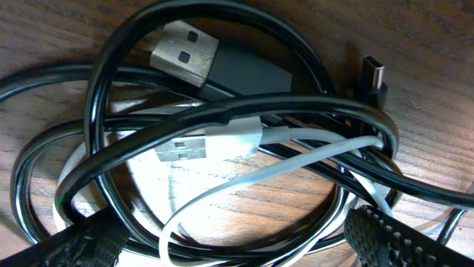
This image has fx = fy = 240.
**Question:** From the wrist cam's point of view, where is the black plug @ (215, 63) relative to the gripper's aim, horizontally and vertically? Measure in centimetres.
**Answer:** Left: 0.6 centimeters, then up: 6.0 centimeters

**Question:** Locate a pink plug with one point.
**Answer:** I can't answer that: there isn't a pink plug in the photo.

